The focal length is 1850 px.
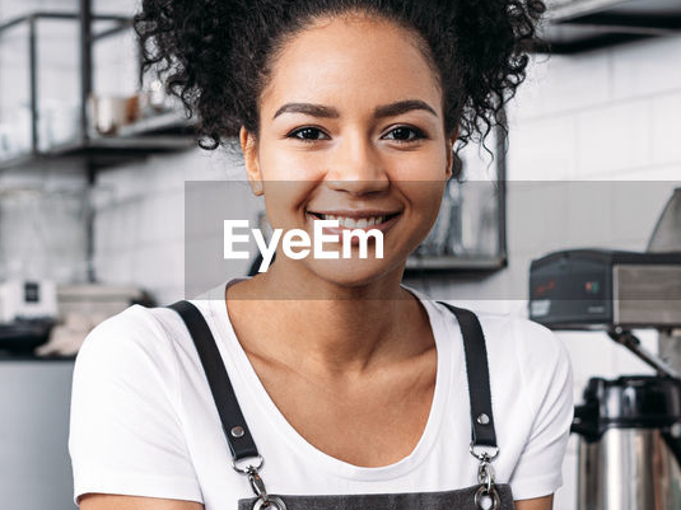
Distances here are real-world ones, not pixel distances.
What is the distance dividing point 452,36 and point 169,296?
291cm

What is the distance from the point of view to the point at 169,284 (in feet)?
14.7

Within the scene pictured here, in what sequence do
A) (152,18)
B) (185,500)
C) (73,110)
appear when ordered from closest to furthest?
(185,500)
(152,18)
(73,110)

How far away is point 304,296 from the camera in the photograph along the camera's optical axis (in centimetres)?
158

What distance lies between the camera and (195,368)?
1.52 metres

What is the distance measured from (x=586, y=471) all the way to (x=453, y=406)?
887 millimetres

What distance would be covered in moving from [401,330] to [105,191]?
10.9 ft

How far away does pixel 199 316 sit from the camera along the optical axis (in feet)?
5.16

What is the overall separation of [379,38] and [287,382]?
0.98 feet

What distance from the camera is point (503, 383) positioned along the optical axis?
162 centimetres

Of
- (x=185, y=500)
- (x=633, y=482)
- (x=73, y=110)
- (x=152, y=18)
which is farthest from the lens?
(x=73, y=110)

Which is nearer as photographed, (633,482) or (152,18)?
(152,18)

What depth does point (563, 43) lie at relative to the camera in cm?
309

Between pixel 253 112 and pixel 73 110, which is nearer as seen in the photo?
pixel 253 112

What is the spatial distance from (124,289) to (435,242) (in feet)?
4.44

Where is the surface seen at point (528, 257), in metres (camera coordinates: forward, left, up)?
(3.34, -0.34, 0.00)

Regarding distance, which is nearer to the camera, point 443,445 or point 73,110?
point 443,445

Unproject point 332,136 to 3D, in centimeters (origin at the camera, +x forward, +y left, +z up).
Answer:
(150, 1, 10)

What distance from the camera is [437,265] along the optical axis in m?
3.25

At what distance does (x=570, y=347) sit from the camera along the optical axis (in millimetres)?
3199

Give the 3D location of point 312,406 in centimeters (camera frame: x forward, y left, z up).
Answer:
(156, 2, -13)

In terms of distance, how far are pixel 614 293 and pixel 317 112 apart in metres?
0.89

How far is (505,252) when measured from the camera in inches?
130
